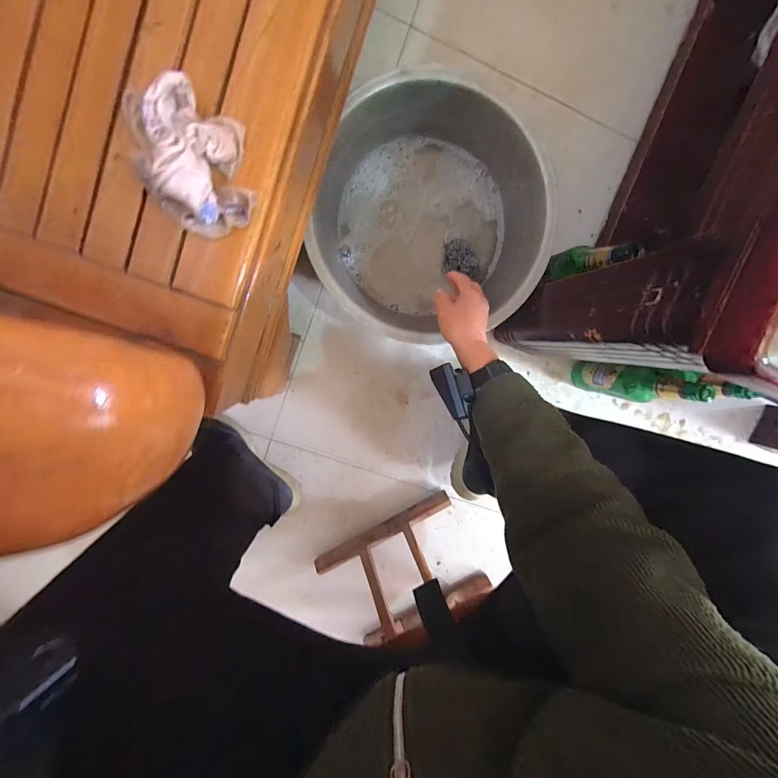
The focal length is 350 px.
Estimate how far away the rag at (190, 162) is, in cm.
29.1
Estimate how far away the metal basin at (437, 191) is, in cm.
62.6
